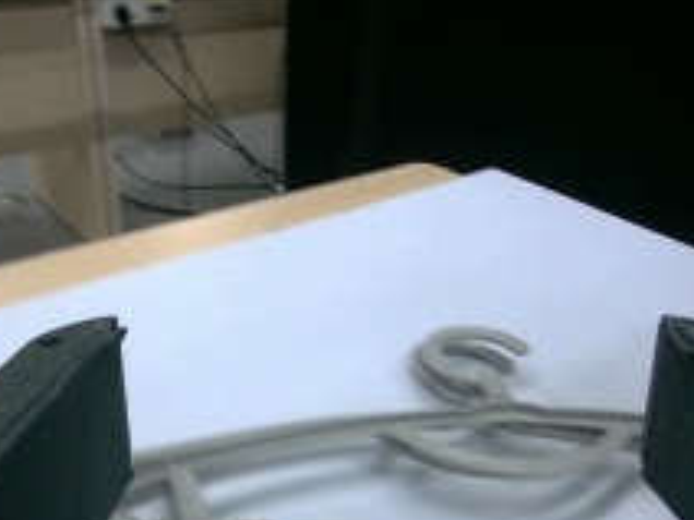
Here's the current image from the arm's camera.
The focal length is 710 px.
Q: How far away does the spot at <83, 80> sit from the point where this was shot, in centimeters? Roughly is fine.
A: Its depth is about 159 centimeters.
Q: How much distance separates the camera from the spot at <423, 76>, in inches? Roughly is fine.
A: Approximately 54 inches.
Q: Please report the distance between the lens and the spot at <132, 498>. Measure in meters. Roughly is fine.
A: It's about 0.32 meters away.
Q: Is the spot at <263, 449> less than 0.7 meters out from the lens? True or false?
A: True.
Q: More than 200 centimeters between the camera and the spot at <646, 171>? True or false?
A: False.
